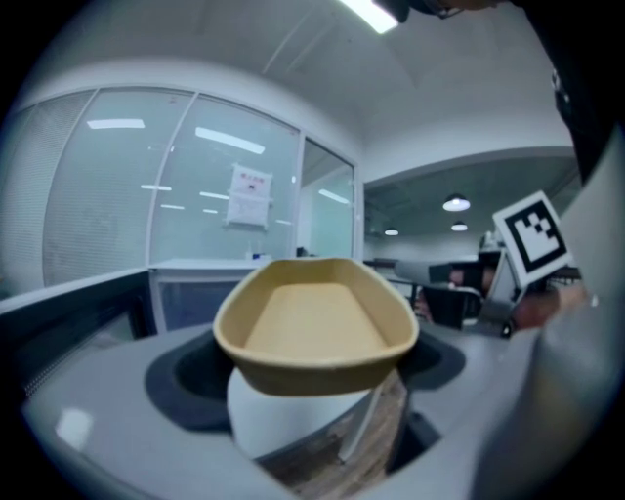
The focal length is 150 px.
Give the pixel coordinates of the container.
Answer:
[313, 322]

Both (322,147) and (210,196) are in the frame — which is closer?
(210,196)

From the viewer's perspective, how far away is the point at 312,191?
221.2 cm

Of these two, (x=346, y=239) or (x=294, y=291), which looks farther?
(x=346, y=239)

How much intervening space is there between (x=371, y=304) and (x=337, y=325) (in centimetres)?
3.4

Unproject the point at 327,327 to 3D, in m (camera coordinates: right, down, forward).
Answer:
(0.012, 0.065, 0.113)

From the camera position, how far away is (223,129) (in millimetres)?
881

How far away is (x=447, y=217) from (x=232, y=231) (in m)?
5.895

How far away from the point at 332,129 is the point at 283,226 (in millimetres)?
1506

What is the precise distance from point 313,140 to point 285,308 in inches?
71.61

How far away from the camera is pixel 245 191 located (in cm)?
103.7

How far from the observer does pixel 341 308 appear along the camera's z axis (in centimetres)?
13.0

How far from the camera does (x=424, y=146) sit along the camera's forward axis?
1.257 meters

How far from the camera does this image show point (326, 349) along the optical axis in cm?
9.8

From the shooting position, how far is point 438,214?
4.111m

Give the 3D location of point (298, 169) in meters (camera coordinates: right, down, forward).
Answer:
(-0.147, -0.773, 1.311)

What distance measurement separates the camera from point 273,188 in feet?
3.875

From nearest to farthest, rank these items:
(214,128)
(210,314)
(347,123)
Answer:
(210,314), (214,128), (347,123)
